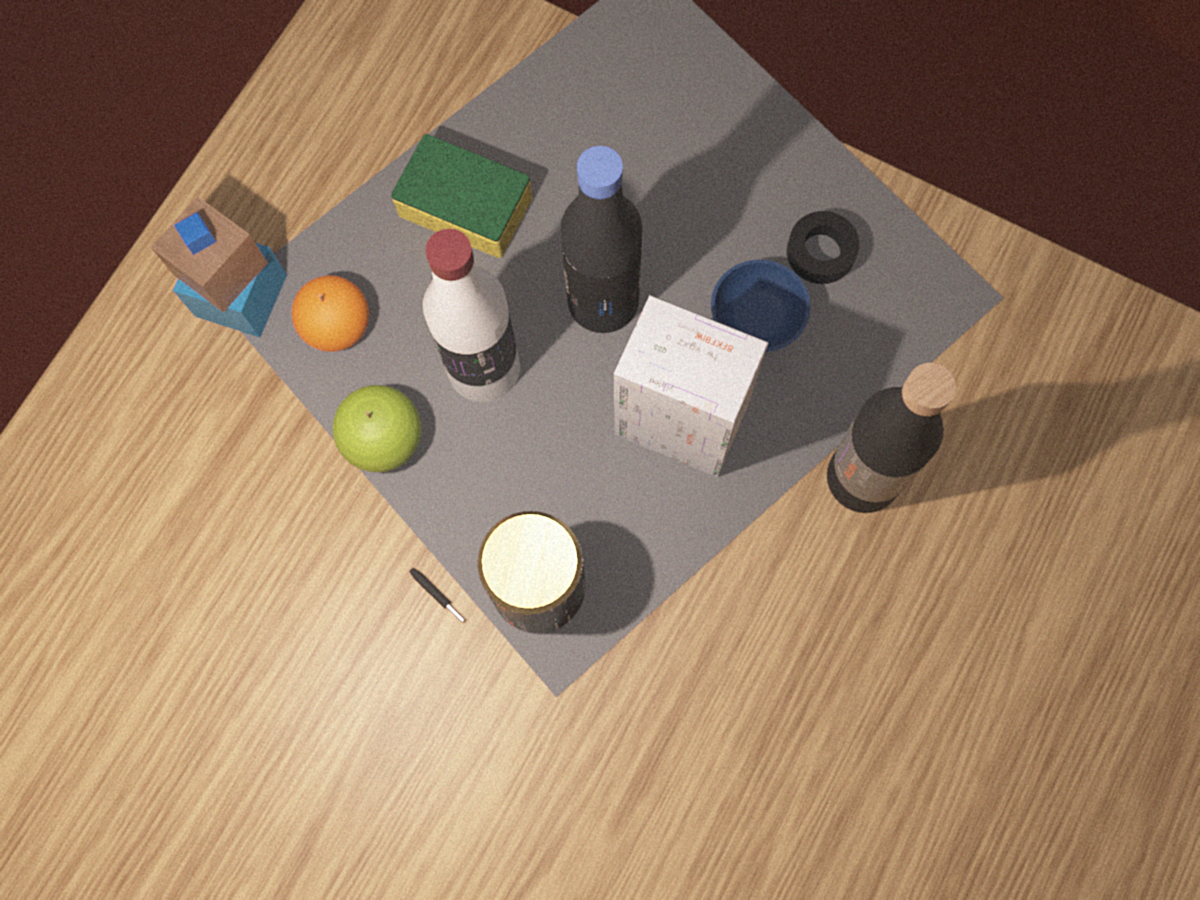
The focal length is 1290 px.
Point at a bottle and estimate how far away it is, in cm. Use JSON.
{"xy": [601, 246], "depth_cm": 91.8}
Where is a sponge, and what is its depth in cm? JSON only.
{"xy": [462, 194], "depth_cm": 105.9}
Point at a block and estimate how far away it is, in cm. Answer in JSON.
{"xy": [216, 261], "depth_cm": 96.7}
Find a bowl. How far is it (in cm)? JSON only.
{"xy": [762, 302], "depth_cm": 106.8}
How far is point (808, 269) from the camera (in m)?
1.059
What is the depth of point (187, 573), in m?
1.018
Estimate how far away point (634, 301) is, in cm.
103.7
